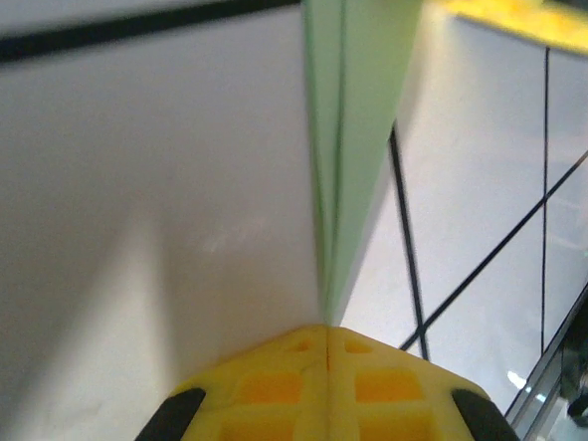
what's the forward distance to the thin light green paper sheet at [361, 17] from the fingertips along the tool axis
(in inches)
1.0
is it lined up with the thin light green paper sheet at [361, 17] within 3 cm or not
Nope.
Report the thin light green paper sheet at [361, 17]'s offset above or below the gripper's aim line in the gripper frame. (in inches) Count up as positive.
2.8
